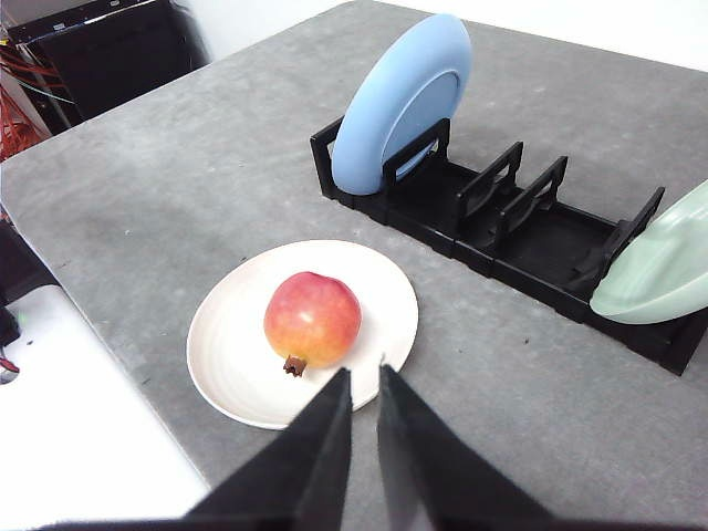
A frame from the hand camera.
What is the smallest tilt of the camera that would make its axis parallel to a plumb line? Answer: 45°
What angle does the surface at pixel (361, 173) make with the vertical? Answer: 20°
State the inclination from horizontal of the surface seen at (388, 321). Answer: 19°
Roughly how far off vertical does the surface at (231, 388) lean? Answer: 71°
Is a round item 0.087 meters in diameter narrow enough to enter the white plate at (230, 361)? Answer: yes
